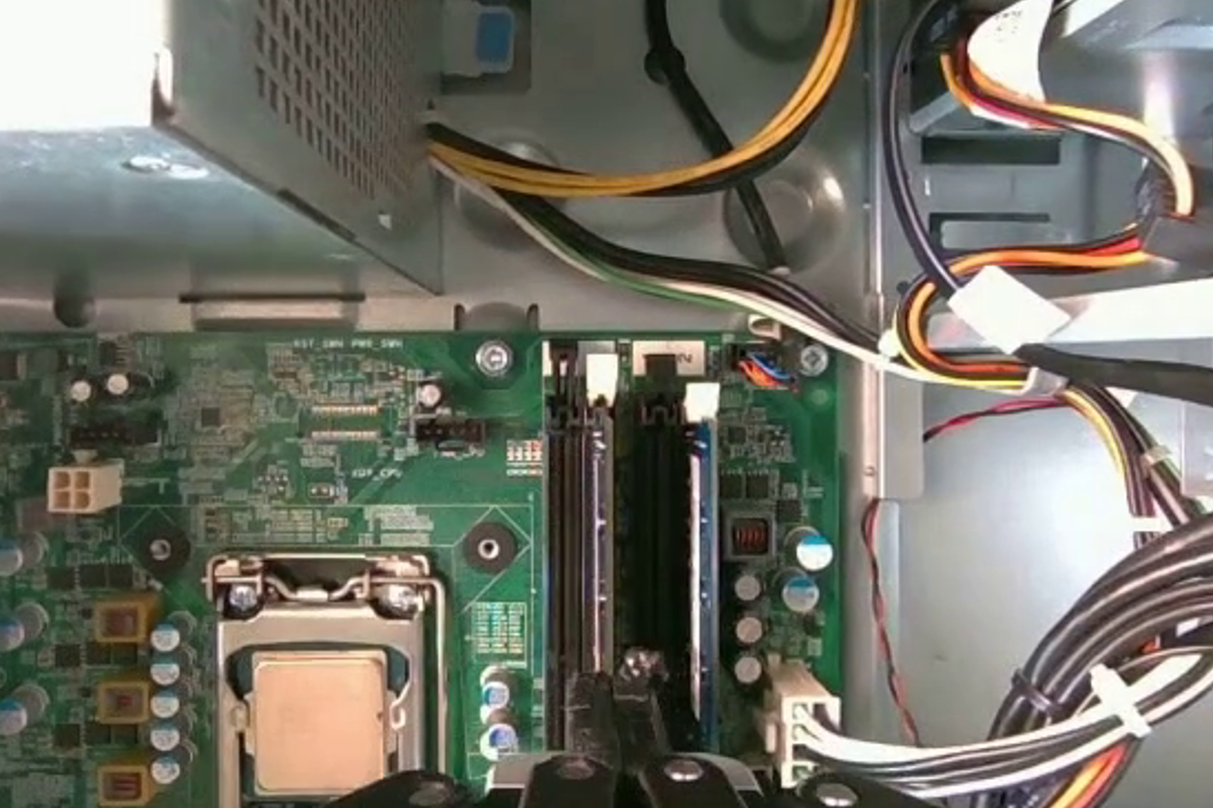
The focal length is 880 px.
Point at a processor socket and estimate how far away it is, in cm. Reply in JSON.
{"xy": [315, 709], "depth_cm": 19.4}
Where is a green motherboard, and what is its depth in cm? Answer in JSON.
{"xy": [341, 421], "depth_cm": 20.0}
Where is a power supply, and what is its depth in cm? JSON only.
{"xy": [118, 23], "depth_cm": 5.8}
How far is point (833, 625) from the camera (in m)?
0.197
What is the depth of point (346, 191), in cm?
11.4
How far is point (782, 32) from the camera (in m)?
0.210
